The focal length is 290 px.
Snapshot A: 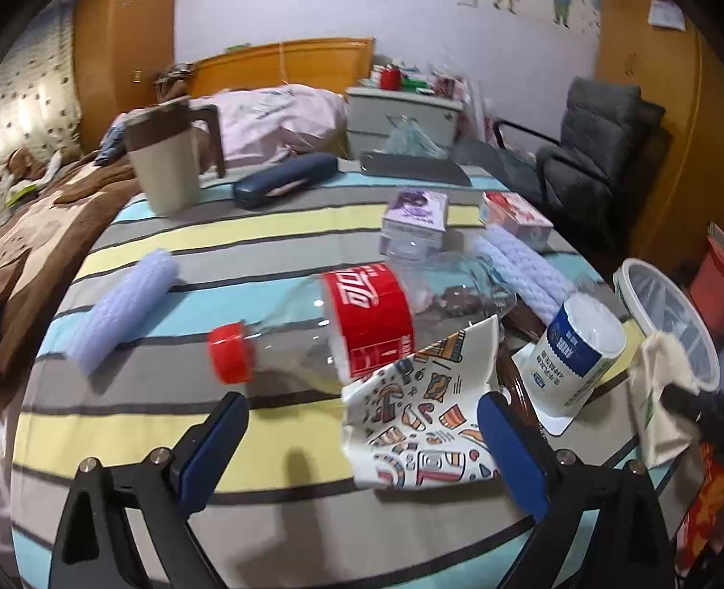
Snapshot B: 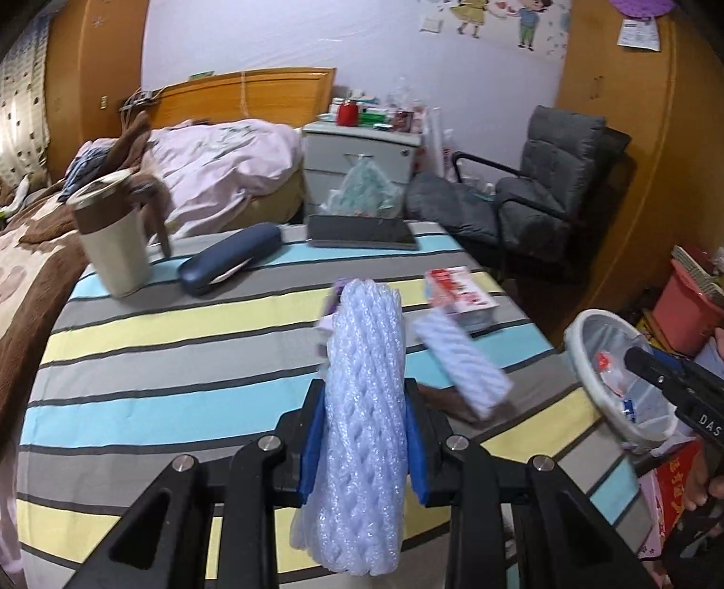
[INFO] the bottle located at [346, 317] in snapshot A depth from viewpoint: 4.7 inches
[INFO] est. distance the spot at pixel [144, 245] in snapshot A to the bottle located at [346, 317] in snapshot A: 10.2 inches
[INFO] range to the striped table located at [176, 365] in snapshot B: 8.4 inches
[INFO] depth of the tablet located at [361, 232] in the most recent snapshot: 16.2 inches
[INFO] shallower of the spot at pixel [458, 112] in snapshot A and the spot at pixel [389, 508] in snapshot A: The spot at pixel [389, 508] in snapshot A
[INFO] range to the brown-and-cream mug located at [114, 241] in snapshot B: 8.9 inches
